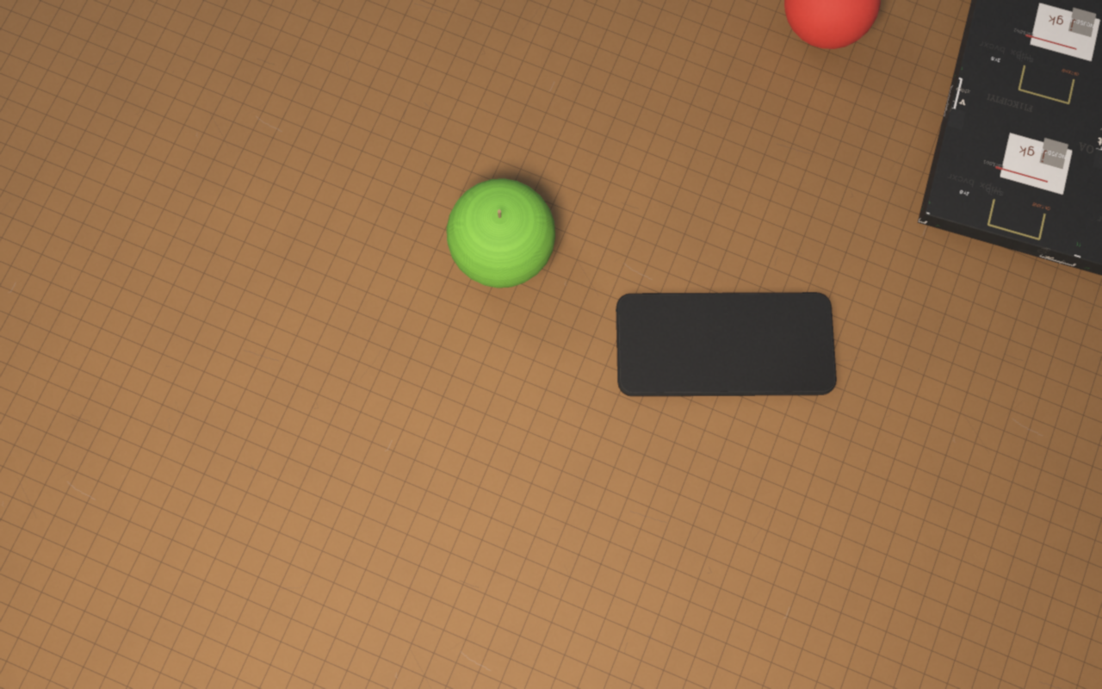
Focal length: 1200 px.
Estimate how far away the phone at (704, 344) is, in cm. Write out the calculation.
True size ≈ 15.8 cm
Opposite edges: (617, 345), (833, 343)
Size in pixels = √((833 − 617)² + (345 − 343)²) = 216 px
Depth = focal length × true size ÷ size in pixels = 1200 × 15.8 ÷ 216 = 87.8 cm
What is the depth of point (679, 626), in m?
0.837
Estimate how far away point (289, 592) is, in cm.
83.9
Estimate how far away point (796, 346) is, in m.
0.878
